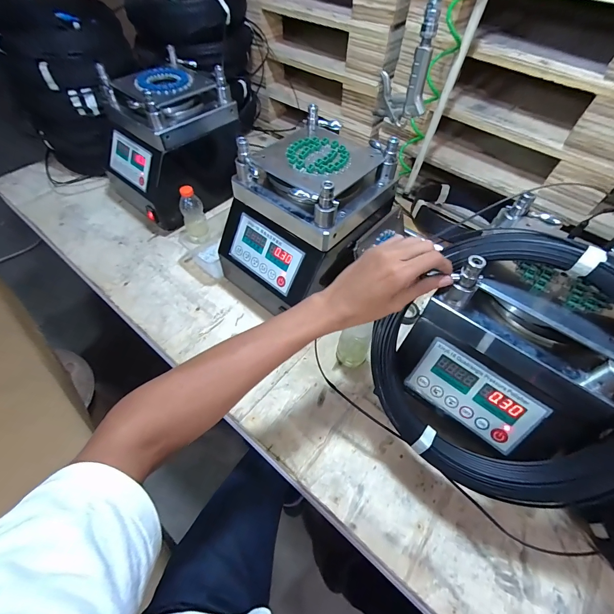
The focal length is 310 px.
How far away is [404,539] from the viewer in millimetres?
447

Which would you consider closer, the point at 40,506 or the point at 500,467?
the point at 40,506

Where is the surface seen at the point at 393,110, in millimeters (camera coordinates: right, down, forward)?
(149, -339, 540)

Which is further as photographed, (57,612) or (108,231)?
(108,231)

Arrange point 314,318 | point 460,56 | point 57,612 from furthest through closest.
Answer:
point 460,56 → point 314,318 → point 57,612

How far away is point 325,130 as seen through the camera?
1.988 ft

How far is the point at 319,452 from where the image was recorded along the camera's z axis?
20.23 inches

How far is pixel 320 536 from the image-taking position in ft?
3.361

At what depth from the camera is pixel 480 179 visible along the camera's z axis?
0.831 m

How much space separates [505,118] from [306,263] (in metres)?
0.649

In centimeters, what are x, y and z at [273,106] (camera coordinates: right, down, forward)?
(-12.9, -78.0, 122.2)

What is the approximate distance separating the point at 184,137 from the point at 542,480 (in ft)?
2.789

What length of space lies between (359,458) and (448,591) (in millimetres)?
192

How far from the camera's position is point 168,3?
832 mm

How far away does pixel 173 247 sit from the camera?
785 millimetres

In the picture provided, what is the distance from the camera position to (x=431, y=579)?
42.2 cm

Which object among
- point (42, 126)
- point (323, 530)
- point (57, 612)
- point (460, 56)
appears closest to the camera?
point (57, 612)

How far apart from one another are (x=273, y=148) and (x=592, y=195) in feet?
2.422

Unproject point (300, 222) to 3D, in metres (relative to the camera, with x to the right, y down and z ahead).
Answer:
(-0.010, -0.135, 0.499)

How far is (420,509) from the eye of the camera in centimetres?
46.9

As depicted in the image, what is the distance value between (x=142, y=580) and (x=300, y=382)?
1.272 feet

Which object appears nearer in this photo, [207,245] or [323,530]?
[207,245]

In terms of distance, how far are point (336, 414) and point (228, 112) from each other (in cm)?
72.0
